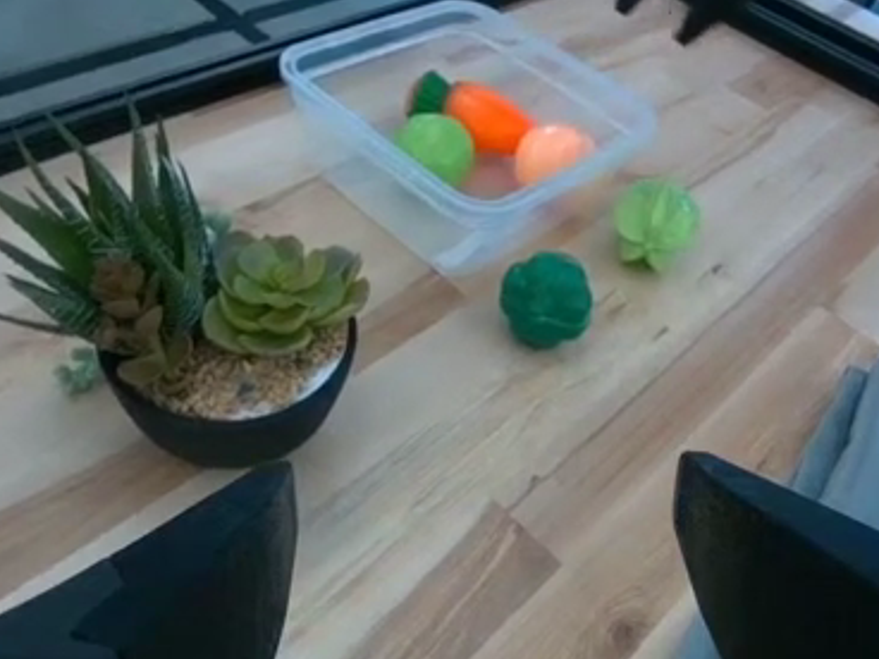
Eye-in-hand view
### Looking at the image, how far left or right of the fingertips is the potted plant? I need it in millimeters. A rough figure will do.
87 mm to the left

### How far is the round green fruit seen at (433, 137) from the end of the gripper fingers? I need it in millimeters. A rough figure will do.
376 mm

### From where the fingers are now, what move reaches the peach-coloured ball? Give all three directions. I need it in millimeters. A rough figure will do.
73 mm to the right, 18 mm up, 371 mm forward

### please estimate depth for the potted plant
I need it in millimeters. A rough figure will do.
291 mm

